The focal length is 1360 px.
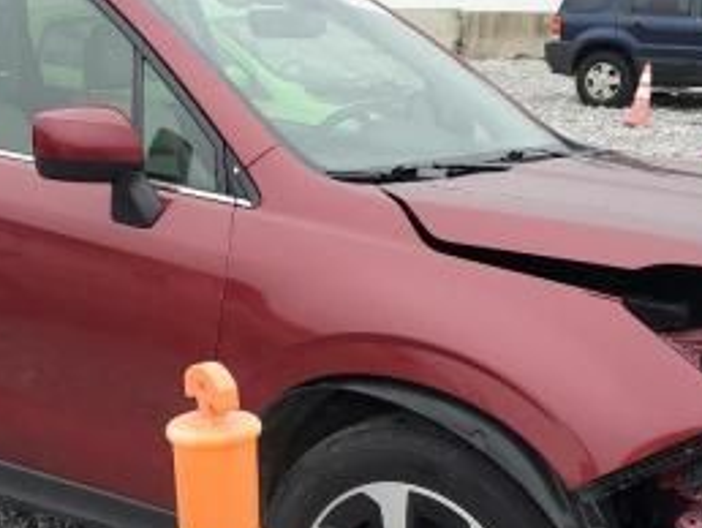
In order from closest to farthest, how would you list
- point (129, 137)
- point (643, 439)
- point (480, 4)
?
1. point (643, 439)
2. point (129, 137)
3. point (480, 4)

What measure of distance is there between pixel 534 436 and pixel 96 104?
1.36 m

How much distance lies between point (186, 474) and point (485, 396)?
1.23 meters

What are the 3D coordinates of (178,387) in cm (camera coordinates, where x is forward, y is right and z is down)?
(318, -41, 29)

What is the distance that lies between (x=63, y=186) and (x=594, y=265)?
4.34 feet

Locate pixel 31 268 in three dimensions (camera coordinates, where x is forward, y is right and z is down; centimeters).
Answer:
(333, -79, 1)

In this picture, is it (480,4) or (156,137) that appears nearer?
(156,137)

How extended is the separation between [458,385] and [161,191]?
908 mm

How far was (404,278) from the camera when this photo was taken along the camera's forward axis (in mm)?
2882

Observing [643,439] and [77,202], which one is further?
[77,202]

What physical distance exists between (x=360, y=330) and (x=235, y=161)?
554 mm

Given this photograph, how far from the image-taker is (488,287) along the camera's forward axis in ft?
9.24

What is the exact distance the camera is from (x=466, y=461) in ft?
9.06

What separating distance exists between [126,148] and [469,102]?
1.30 m

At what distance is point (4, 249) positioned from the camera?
3.37 metres

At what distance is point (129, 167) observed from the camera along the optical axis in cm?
310

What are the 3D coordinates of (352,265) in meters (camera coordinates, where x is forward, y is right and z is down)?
(2.94, 0.00, 0.00)

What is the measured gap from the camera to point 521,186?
3.23m

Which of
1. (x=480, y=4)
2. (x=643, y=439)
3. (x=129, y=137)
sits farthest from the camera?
(x=480, y=4)

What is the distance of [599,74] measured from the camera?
58.8 feet

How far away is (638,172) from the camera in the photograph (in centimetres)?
359

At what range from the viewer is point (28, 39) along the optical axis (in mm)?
3564
